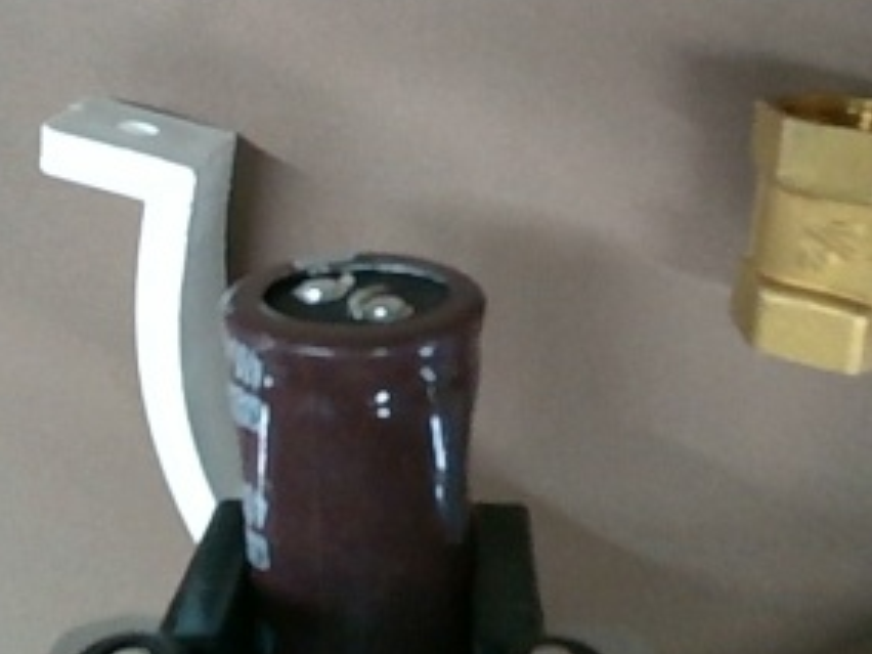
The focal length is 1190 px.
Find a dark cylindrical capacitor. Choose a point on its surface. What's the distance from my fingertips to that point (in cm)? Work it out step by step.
Where the fingertips would meet: pixel (368, 613), depth ~ 16.4 cm
Dark cylindrical capacitor: pixel (354, 351), depth ~ 12.9 cm
Ahead = object depth - fingertip depth = 12.9 - 16.4 = -3.5 cm
Right of the fingertips ~ 0.1 cm
Down from the fingertips ~ -4.2 cm
Straight-line distance = sqrt(ahead**2 + right**2 + down**2) = sqrt((-3.5)**2 + 0.1**2 + (-4.2)**2) = 5.5 cm
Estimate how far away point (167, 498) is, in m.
0.220
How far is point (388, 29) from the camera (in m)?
0.188
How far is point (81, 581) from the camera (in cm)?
23.0
